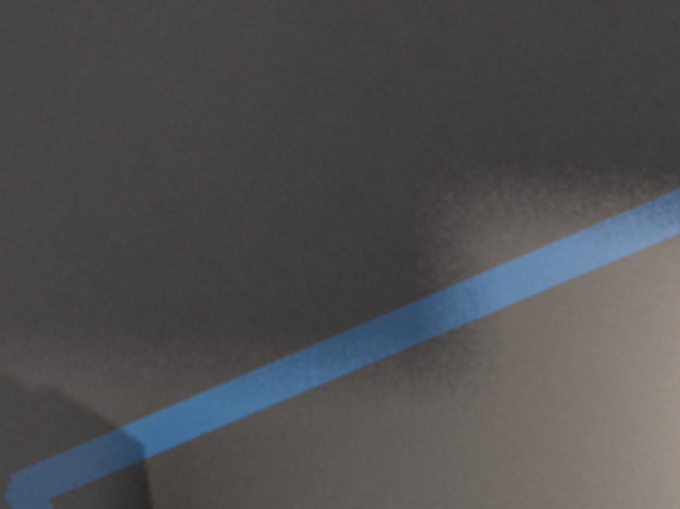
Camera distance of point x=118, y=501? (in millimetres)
121 mm
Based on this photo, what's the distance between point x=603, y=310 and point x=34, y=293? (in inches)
2.0 in
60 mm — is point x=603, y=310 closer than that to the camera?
no
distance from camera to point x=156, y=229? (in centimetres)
11.2 cm
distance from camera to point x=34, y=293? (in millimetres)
115 mm
